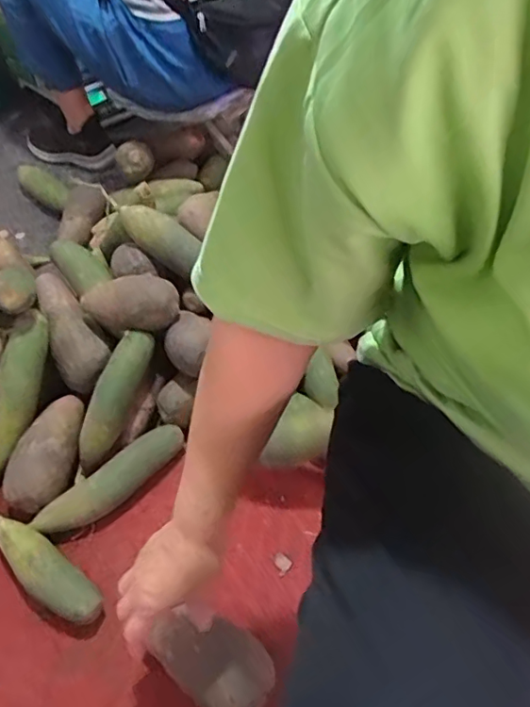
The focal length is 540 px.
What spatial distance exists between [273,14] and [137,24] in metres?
0.237

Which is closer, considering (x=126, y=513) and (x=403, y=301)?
(x=403, y=301)

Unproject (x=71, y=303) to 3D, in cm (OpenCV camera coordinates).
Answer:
(-28.5, -7.3, 79.4)

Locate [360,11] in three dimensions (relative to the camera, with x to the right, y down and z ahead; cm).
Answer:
(3.2, -11.4, 18.6)

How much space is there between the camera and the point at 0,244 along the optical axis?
926 mm

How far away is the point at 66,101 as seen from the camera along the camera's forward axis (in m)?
1.196

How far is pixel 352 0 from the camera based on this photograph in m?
0.190

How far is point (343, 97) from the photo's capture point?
19.8cm

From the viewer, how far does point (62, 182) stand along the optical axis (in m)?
1.186

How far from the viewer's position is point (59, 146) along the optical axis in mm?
1296

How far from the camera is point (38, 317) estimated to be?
758mm

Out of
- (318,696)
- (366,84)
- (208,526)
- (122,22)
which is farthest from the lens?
(122,22)

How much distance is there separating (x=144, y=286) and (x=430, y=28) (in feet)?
2.006

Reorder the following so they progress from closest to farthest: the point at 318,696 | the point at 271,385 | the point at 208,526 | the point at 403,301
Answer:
1. the point at 318,696
2. the point at 403,301
3. the point at 271,385
4. the point at 208,526

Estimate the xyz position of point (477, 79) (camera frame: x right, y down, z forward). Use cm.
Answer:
(6.8, -8.7, 17.7)

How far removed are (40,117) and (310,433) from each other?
125.0 centimetres

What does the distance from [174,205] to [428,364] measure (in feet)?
2.849

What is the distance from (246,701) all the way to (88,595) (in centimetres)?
20.5

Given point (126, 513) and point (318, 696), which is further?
point (126, 513)

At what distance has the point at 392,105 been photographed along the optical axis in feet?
0.616

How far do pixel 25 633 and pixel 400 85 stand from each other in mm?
677

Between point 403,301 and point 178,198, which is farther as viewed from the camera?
point 178,198

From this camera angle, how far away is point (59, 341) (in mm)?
749
